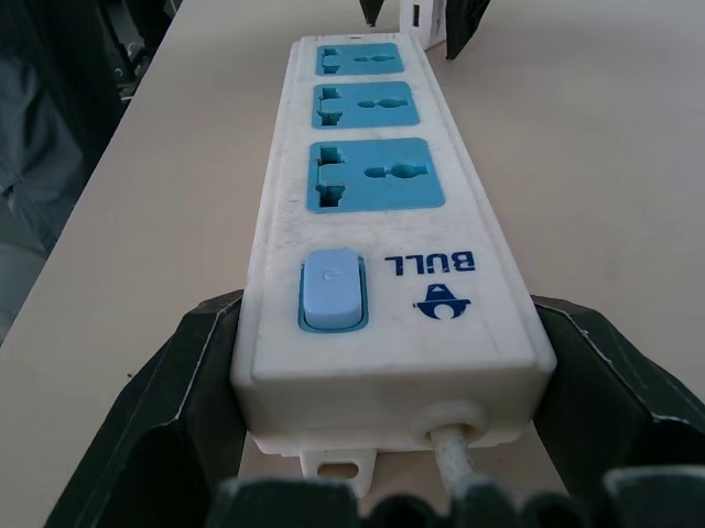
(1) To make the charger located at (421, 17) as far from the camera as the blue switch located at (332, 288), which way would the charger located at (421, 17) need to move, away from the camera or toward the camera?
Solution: toward the camera
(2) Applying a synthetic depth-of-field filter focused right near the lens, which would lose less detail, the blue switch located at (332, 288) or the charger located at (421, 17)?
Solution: the blue switch
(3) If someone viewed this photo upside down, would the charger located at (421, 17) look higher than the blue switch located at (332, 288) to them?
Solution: no
